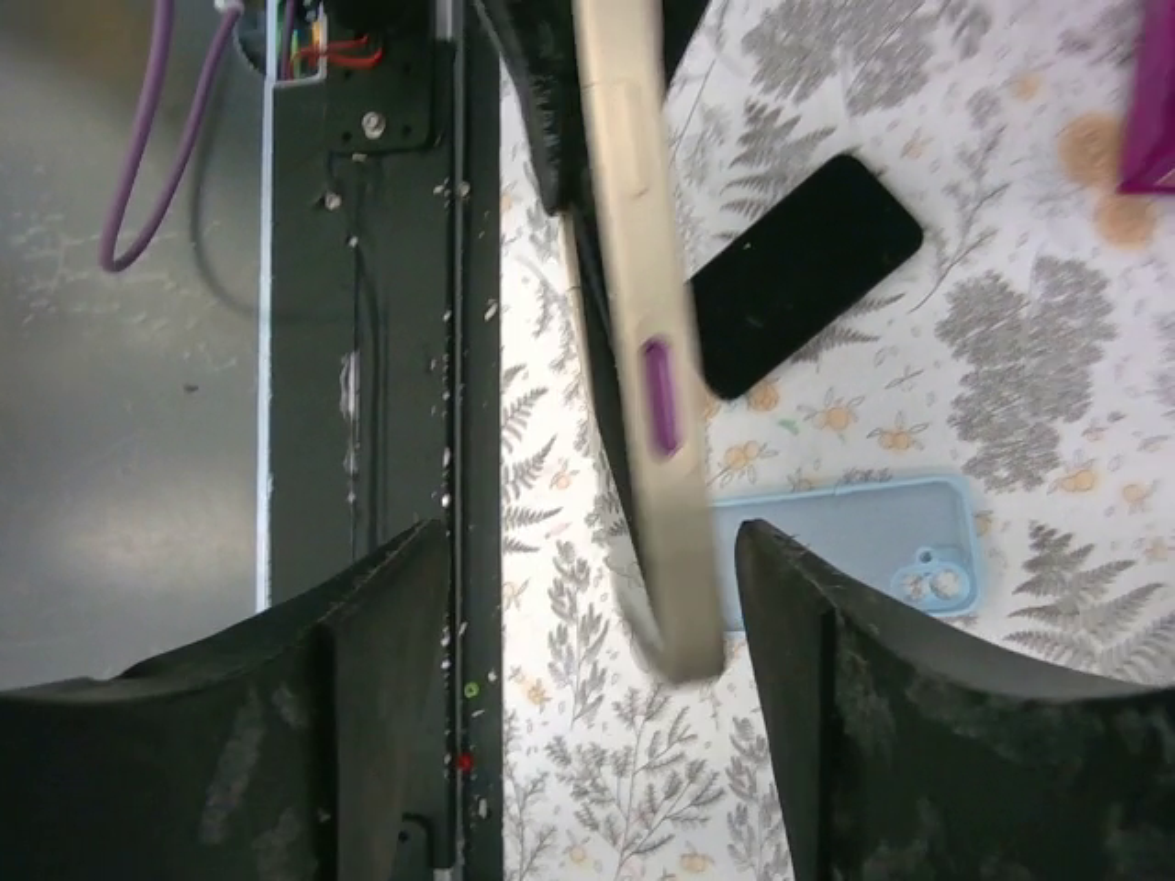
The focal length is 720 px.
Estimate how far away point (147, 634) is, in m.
0.468
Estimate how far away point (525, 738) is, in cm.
42.7
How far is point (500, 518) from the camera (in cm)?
43.7
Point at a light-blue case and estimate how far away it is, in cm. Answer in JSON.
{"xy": [904, 536], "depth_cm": 39.4}
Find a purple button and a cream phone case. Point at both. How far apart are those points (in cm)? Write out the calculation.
Purple button: pixel (654, 353), depth ≈ 11.5 cm
Cream phone case: pixel (674, 619), depth ≈ 11.5 cm
Offset across the image ≈ 4.3 cm
Depth offset = 11.5 - 11.5 = 0.0 cm
Total distance = √(offset across the image² + depth offset²) = √(4.3² + 0.0²) = 4.3 cm
